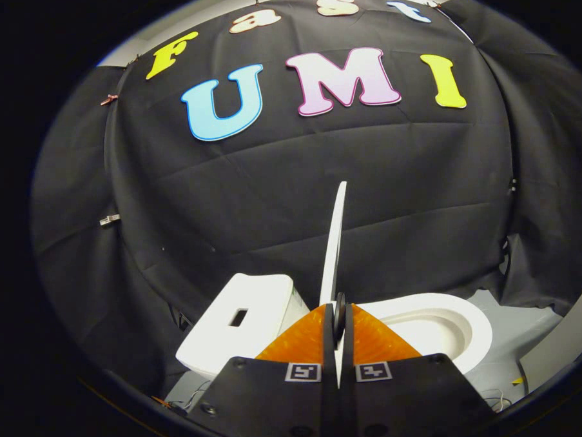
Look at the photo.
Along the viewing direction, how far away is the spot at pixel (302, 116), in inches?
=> 25.3 inches
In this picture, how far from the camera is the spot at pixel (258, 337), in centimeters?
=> 34.0 centimeters
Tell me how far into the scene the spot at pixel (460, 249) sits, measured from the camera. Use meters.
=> 0.705 meters
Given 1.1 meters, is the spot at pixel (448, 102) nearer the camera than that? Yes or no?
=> yes
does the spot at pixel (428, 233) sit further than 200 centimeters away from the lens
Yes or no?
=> no
